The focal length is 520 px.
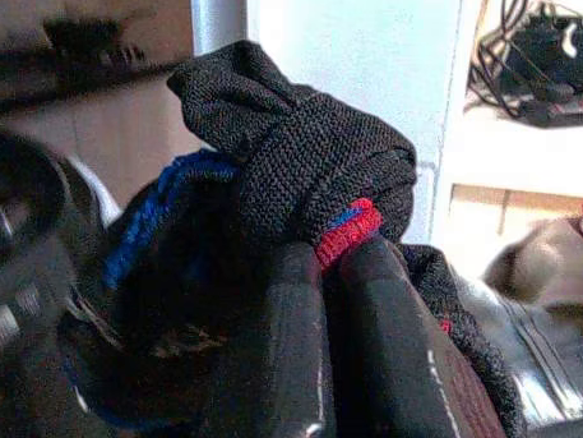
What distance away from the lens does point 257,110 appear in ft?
0.355

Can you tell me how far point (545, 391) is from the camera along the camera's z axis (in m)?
0.266

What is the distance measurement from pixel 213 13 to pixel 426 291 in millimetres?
274

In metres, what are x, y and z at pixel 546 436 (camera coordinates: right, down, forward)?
(0.133, 0.113, 0.270)

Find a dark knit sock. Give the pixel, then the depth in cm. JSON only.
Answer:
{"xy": [294, 157], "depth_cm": 10.0}

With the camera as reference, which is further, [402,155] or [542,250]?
[542,250]

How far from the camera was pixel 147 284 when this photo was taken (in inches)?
5.14

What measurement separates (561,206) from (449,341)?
54.5 centimetres

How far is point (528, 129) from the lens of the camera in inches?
25.66

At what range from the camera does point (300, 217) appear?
0.097 meters

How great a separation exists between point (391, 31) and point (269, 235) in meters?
0.249

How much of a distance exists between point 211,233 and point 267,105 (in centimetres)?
3.3

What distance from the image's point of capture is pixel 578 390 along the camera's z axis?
0.263 metres

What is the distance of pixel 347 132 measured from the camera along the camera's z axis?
106 mm

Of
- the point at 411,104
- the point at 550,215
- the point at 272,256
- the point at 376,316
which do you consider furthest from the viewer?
the point at 550,215

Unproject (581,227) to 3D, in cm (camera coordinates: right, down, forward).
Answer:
(19.4, 0.6, 34.8)

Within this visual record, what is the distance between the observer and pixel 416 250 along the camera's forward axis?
4.37 inches
